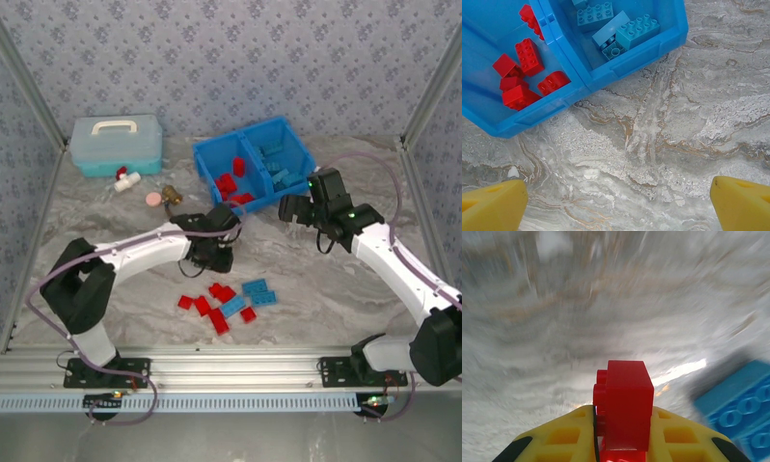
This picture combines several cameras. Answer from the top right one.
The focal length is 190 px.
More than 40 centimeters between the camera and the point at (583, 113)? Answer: no
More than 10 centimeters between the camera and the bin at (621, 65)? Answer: yes
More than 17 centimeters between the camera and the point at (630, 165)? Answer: yes
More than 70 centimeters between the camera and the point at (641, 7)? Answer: no
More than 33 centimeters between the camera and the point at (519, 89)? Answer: no
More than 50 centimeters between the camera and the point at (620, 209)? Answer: no
